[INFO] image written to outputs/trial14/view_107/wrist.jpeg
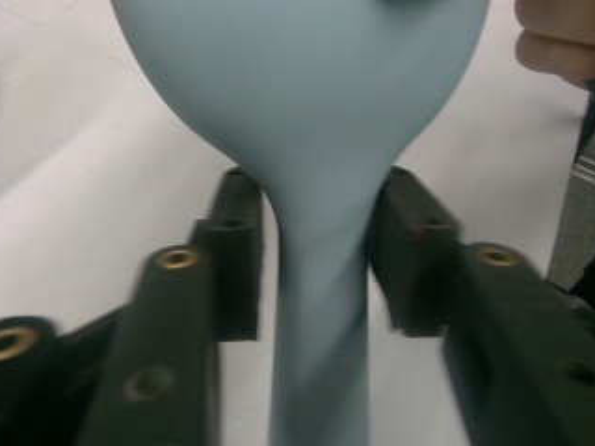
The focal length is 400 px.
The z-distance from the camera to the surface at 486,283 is 6.8 cm.
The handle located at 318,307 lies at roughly 9.0 cm from the camera.
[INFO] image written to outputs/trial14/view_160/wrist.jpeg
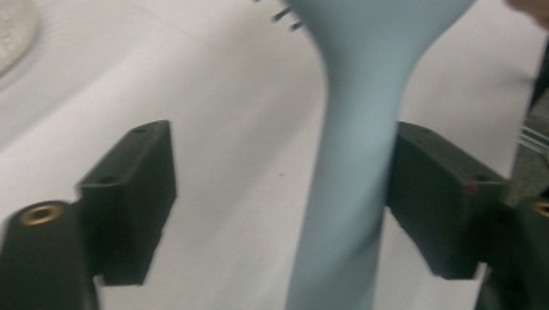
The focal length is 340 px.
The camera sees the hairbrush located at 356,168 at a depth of 9.5 cm.
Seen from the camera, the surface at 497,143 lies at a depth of 23.2 cm.
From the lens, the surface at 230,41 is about 25.4 cm away.
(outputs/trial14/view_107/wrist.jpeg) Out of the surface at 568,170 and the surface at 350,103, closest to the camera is the surface at 350,103.
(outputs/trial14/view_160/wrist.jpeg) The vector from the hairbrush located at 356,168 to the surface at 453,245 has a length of 3.0 cm.
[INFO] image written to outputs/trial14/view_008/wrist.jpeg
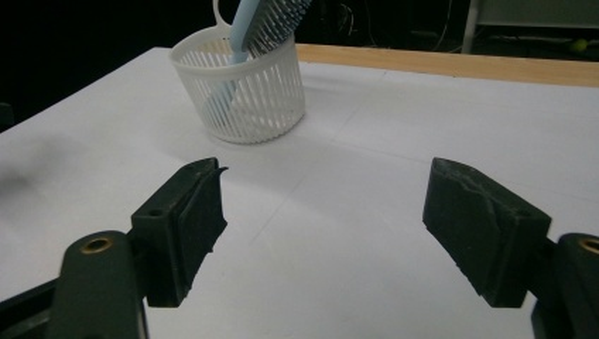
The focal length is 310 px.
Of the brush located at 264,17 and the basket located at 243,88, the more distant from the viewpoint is the basket.
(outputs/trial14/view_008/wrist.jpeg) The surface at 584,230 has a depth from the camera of 19.7 cm.
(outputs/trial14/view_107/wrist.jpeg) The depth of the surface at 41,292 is 17.7 cm.
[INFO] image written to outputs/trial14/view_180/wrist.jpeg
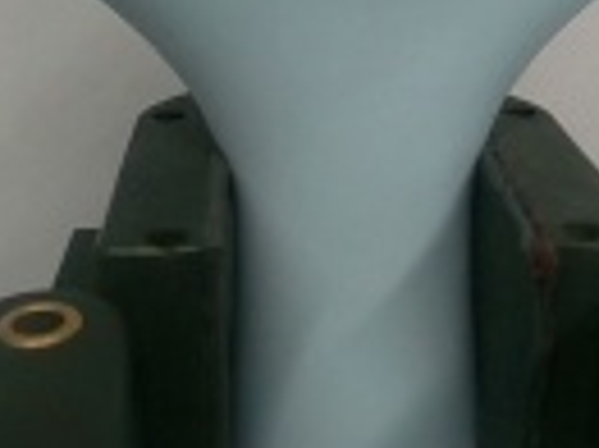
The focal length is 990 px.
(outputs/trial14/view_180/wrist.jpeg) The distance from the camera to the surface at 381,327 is 8.9 cm.
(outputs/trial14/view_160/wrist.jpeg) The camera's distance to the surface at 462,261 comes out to 7.5 cm.
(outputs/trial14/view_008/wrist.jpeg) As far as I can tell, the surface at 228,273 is 22.4 cm from the camera.
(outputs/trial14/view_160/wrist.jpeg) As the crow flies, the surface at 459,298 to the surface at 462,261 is 12.7 cm.
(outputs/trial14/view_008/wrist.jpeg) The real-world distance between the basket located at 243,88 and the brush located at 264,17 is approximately 6.3 cm.
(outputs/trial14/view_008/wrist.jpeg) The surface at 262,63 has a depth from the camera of 26.6 cm.
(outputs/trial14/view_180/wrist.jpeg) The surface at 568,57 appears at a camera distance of 16.6 cm.
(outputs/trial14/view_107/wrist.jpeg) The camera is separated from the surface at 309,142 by 8.6 cm.
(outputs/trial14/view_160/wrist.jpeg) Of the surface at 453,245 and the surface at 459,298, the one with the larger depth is the surface at 459,298.
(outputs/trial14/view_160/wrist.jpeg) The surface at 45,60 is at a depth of 22.2 cm.
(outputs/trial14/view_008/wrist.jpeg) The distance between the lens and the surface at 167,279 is 7.2 cm.
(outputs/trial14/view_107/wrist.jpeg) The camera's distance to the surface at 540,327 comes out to 5.8 cm.
